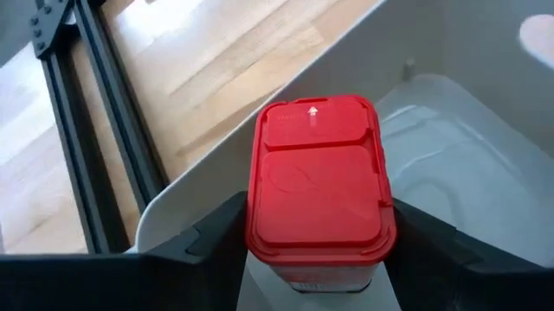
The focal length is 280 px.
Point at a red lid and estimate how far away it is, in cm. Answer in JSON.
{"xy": [320, 220], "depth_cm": 8.9}
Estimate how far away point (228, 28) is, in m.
0.25
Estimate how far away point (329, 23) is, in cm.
21.6
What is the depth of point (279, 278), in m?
0.18
